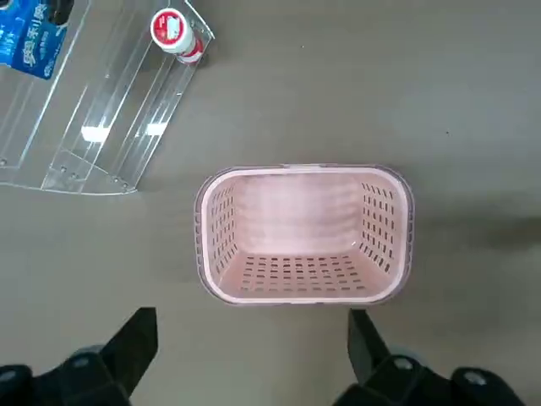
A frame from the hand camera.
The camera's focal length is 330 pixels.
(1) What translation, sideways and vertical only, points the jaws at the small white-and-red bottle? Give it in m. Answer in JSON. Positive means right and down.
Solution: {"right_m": -0.135, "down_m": -0.255}
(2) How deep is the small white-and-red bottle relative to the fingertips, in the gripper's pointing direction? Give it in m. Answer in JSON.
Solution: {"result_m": 0.340}
